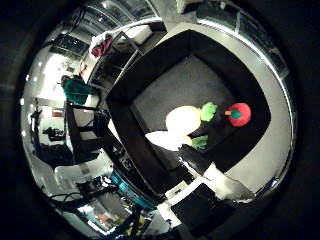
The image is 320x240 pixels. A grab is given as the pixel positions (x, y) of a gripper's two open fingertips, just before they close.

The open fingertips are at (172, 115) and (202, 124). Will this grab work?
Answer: No

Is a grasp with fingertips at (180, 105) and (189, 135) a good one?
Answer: Yes

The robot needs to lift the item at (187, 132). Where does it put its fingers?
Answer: [[187, 102], [197, 133]]

